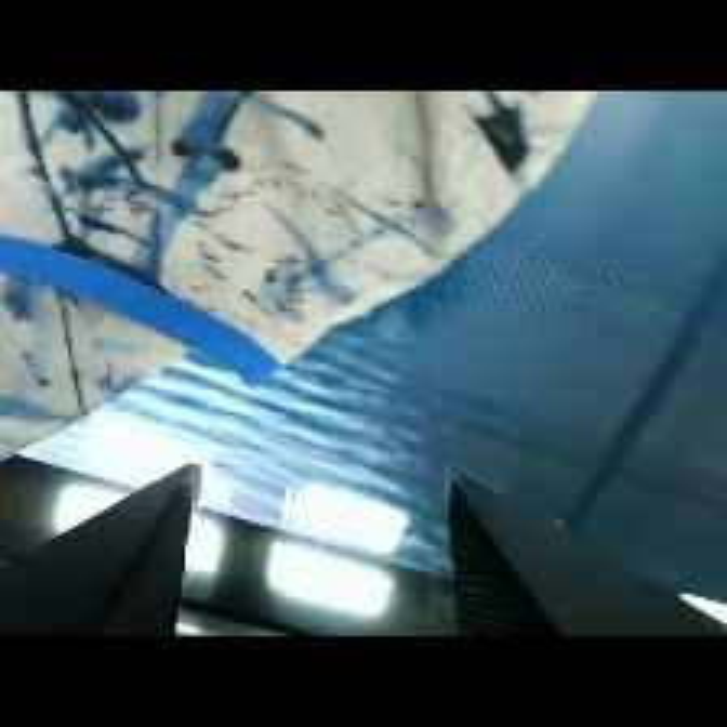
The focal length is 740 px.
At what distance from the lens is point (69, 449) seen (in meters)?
0.230

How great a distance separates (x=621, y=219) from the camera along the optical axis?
0.195m

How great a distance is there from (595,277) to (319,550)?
0.121 metres

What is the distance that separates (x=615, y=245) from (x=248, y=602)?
0.534 feet

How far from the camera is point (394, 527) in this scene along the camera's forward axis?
24.5 centimetres

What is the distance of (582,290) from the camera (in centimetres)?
20.5

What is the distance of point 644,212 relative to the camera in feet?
0.638

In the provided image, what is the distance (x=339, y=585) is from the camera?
256 mm

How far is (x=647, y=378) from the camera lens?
21.9cm

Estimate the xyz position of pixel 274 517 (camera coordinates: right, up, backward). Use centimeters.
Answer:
(-1.3, -3.7, -24.4)

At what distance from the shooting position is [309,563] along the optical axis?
252 millimetres

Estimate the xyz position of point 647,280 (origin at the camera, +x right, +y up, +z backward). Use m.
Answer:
(0.091, 0.034, -0.204)

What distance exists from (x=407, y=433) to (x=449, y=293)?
0.046 m

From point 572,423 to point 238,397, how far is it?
101 mm

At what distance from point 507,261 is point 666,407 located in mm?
71

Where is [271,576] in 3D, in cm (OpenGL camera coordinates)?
(-1.5, -5.9, -25.4)

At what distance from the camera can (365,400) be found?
22.3 centimetres

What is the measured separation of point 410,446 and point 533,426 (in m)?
0.038
